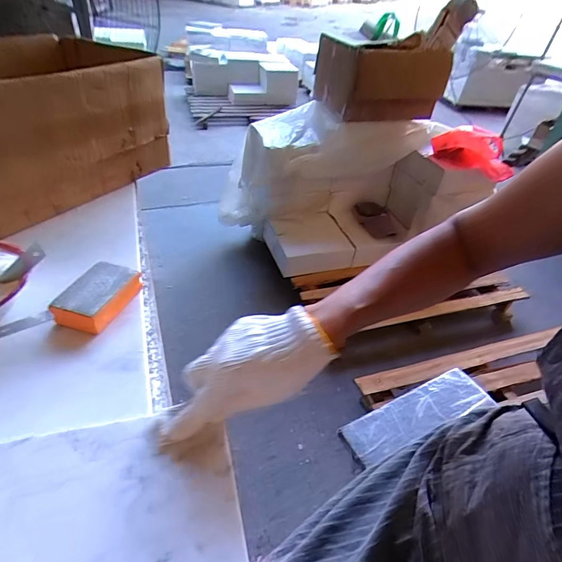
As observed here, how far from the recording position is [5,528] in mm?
270

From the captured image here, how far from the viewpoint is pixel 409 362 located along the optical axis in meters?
1.34

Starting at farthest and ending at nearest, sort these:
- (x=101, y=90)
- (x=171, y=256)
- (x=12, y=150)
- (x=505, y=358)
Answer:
(x=171, y=256), (x=505, y=358), (x=101, y=90), (x=12, y=150)

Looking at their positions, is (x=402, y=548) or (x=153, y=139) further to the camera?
(x=153, y=139)

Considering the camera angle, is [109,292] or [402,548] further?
[109,292]

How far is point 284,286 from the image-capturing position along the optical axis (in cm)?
171.9

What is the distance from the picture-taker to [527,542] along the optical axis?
268mm

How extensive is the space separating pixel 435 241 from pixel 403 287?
0.06 metres

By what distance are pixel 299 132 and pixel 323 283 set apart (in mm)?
621

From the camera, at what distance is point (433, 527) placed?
34.7 centimetres

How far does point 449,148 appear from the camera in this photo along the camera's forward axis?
144.9cm

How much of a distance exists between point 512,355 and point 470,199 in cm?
63.8

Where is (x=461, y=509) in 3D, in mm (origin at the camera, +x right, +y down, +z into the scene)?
(158, 200, 329)

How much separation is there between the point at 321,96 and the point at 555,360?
4.563 ft

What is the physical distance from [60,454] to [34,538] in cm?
6.1

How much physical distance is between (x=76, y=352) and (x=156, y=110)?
0.52 meters

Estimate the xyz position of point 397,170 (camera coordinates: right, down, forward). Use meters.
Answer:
(0.496, -0.471, 1.607)

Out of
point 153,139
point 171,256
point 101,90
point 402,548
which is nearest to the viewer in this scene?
point 402,548

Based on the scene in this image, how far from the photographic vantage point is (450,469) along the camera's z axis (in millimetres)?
367

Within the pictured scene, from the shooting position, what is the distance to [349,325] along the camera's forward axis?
0.34 metres

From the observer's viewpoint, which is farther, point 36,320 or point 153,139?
point 153,139

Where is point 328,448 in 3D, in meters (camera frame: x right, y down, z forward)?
(0.147, 0.517, 1.165)

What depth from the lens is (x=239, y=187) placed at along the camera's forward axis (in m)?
1.80
